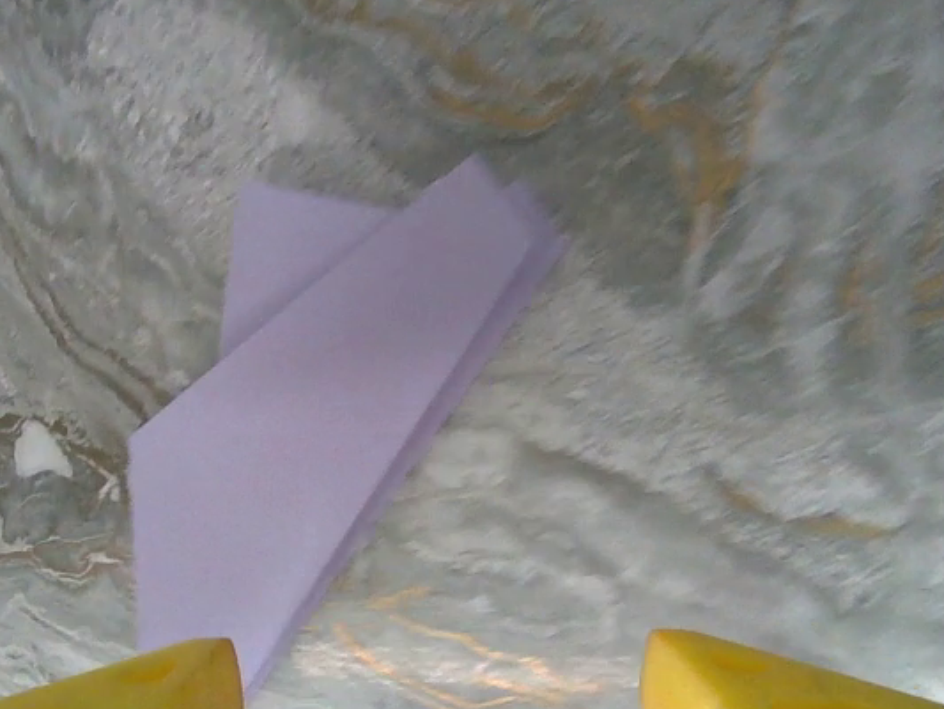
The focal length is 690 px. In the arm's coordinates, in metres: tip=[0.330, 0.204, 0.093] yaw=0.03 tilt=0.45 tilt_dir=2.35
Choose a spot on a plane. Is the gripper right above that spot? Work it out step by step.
Plane: at (317, 406)
Where the gripper would land: (538, 516)
Error right in the image ≈ -0.056 m
Error up in the image ≈ 0.026 m
Image right, in the arm's axes = (cos(yaw), sin(yaw)) = (cos(0.03), sin(0.03)) = (1.000, 0.030)
Image up, in the arm's axes = (-sin(yaw), cos(yaw)) = (-0.030, 1.000)
Move = error right * image right + error up * image up = -0.056 * (1.000, 0.030) + 0.026 * (-0.030, 1.000) = (-0.057, 0.024) m
Goal = tip + move = (0.330, 0.204) + (-0.057, 0.024) = (0.273, 0.228) m
Length of the move = sqrt((-0.057)^2 + 0.024^2) = 0.062 m
Lined up (within 0.02 m)? 0.062 >= 0.02, so no
